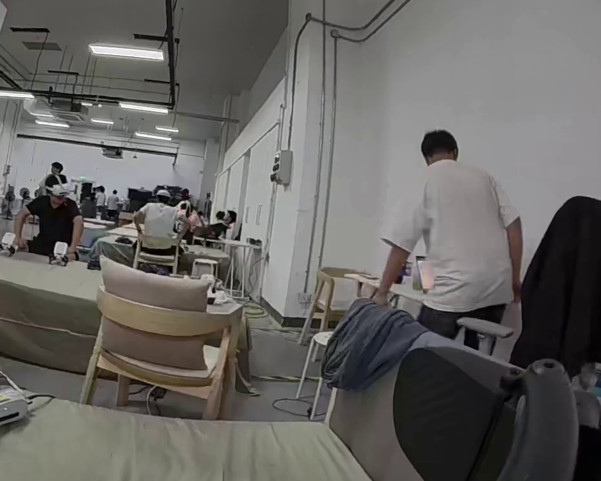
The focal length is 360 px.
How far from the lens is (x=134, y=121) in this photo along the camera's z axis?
696.2cm

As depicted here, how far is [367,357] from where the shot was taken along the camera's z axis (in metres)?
0.82

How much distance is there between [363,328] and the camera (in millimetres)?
882

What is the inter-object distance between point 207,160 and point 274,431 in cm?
713.6

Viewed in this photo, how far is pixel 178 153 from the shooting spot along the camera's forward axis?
729.0cm

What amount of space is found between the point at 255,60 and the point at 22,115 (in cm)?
583.5

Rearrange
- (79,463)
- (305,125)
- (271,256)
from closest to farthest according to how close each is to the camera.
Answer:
(79,463) < (305,125) < (271,256)

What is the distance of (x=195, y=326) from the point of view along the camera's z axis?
118.5 cm

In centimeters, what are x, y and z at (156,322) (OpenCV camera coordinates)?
(-46.1, 28.7, 113.5)

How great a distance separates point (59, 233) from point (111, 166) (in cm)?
488.5

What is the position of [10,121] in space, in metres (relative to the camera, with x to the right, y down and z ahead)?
(-6.277, -2.510, 5.878)

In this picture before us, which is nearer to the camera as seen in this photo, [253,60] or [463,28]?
[463,28]

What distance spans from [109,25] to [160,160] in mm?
3554

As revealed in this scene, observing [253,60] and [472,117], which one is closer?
[472,117]

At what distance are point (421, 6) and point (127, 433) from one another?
3506 mm

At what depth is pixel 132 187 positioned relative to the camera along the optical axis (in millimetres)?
7052

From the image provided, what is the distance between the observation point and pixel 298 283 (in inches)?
148.81

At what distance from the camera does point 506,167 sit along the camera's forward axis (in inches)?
79.46

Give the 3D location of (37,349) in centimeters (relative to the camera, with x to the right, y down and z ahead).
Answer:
(-141.8, 69.6, 164.6)

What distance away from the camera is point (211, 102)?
8.14 metres

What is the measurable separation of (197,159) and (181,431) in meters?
7.20

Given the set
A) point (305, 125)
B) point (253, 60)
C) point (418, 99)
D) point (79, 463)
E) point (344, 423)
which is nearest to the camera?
point (79, 463)

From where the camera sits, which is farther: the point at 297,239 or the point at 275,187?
the point at 275,187
